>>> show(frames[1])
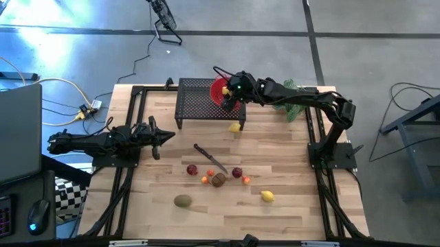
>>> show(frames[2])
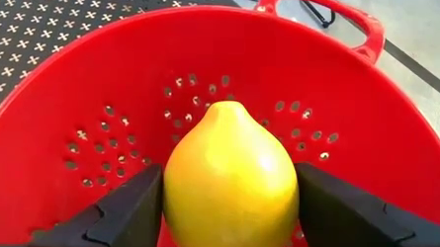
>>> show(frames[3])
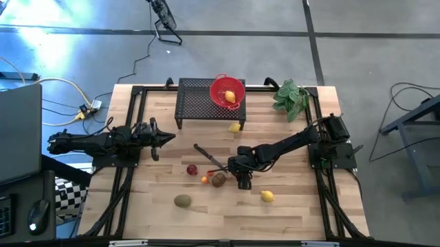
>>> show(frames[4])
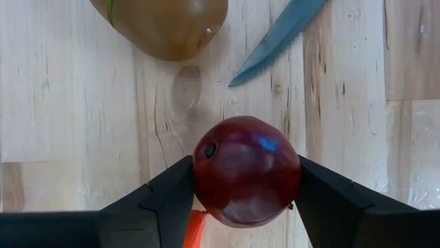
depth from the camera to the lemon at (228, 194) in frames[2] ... 3.6 in
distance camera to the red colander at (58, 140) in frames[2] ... 4.8 in
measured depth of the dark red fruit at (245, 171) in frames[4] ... 3.3 in
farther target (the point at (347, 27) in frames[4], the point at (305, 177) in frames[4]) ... the point at (347, 27) in frames[4]
